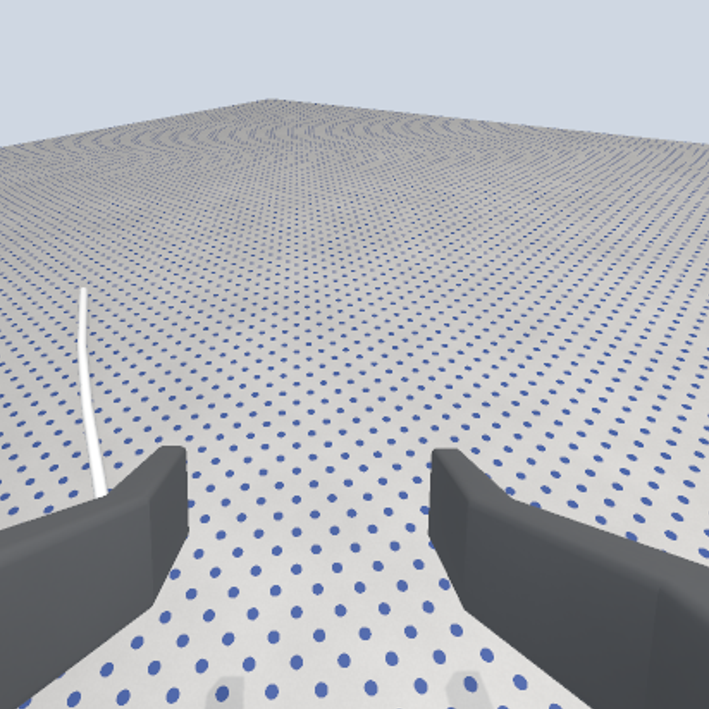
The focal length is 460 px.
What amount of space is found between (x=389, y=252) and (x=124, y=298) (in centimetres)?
19.6

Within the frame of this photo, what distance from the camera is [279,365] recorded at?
23.9 centimetres

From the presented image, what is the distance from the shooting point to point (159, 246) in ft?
1.181

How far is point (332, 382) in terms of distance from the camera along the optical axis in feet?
0.752

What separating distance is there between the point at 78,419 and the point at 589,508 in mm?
217

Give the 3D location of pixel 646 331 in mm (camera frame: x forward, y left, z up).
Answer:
(273, -161, 14)

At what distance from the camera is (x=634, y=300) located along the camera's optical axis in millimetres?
301

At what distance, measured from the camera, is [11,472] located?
6.96 inches

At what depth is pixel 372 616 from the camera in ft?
0.466

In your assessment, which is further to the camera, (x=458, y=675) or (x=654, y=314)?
(x=654, y=314)

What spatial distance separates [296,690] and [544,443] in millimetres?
134

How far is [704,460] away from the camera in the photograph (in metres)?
0.198

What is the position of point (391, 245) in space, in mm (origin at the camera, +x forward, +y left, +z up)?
(365, -28, 87)

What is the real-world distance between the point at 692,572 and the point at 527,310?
239 mm

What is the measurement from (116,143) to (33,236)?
38.1 cm

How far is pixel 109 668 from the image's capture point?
0.126 meters

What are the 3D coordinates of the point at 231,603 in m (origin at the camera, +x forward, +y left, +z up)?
(0.142, 0.039, -0.078)

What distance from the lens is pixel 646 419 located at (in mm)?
216

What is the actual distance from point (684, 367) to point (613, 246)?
15.0 centimetres
